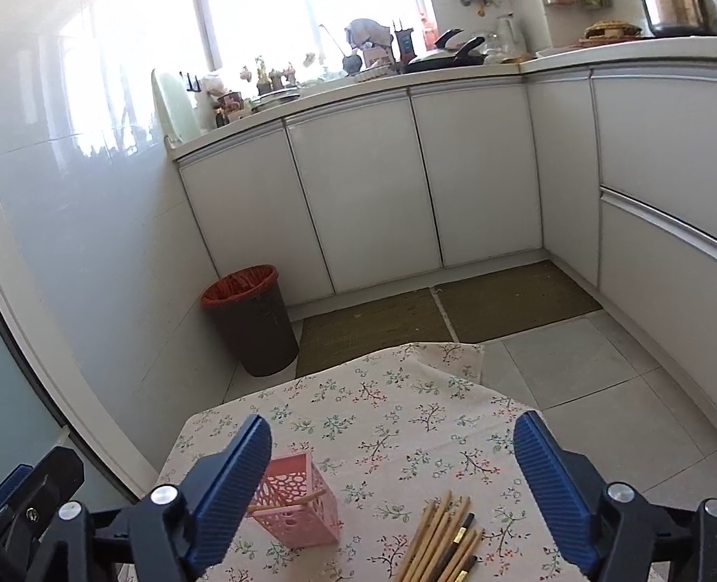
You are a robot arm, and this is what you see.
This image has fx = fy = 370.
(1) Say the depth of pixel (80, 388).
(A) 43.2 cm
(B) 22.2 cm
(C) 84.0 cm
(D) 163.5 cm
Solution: A
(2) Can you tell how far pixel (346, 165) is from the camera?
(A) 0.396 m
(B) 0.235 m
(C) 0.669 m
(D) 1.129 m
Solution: D
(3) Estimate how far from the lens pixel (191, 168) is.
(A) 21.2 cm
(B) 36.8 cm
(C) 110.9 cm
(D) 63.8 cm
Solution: C
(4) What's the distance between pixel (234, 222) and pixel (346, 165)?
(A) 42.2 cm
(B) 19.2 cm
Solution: A
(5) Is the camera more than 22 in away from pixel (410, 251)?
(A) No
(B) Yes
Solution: B
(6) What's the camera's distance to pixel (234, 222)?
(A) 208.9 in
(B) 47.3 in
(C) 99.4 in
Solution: B
